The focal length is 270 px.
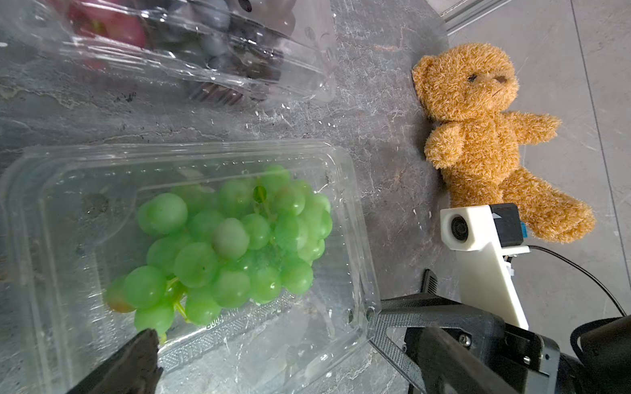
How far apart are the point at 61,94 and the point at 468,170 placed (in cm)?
45.7

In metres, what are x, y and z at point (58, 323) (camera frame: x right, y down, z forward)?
(-0.126, 0.058, 0.120)

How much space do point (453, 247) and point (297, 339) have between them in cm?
14.1

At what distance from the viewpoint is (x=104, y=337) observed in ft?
0.434

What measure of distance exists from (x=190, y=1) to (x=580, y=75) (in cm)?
63.6

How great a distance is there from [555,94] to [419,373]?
0.572m

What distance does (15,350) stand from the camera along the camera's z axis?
0.359 feet

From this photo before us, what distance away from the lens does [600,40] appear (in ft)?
1.600

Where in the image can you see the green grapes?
(231, 242)

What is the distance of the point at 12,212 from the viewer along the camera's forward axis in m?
0.114

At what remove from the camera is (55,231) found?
0.124m

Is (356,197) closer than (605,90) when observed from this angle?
Yes

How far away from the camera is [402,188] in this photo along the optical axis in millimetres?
371

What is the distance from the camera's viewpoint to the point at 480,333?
0.177 meters

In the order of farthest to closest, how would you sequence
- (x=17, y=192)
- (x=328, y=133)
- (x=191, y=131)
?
(x=328, y=133), (x=191, y=131), (x=17, y=192)

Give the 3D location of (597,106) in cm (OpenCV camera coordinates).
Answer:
(45.8, -13.9, 48.9)

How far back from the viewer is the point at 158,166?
162mm

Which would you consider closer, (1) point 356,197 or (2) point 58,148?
(2) point 58,148
